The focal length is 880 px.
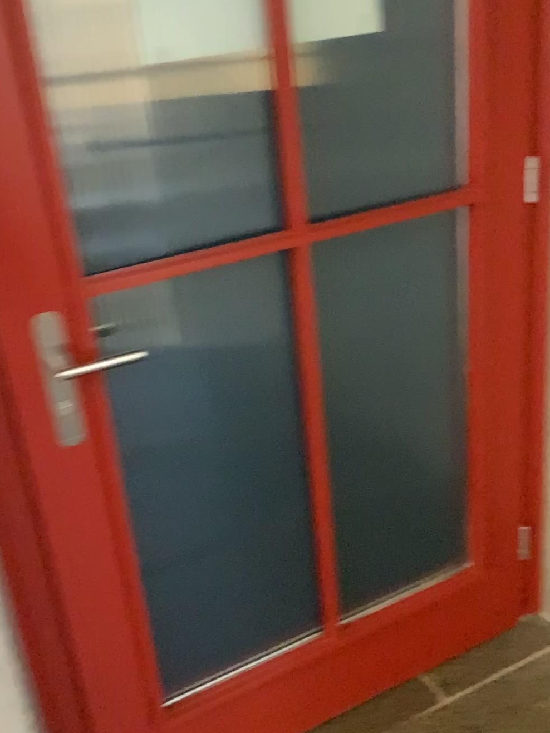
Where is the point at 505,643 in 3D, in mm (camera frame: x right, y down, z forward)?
(553, 662, 2118)

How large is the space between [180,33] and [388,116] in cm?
42

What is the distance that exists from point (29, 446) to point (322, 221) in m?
0.62

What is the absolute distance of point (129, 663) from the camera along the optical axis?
5.41 feet

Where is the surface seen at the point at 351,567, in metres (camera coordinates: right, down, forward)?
(0.16, 0.43, 1.89)

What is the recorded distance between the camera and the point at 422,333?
179 centimetres

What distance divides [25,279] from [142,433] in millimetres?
365

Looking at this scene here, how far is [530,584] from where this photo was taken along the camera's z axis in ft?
7.02

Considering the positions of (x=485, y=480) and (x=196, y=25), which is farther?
(x=485, y=480)

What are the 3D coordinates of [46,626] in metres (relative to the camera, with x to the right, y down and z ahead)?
(-0.40, 0.45, 1.56)

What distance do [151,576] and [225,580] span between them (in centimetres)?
17

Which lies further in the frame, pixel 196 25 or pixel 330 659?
pixel 330 659

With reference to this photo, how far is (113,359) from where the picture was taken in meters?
1.46

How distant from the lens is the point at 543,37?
1.60 metres

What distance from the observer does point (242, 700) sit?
1.83m

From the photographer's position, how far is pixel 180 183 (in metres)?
1.42

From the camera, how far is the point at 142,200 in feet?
4.58

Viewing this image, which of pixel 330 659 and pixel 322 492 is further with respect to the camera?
pixel 330 659

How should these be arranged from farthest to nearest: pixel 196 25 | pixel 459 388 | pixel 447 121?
pixel 459 388
pixel 447 121
pixel 196 25

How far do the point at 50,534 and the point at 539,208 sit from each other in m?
1.09

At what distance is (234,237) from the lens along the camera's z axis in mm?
1478

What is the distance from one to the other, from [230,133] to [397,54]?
34 centimetres

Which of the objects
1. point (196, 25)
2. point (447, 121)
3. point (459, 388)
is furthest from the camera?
point (459, 388)
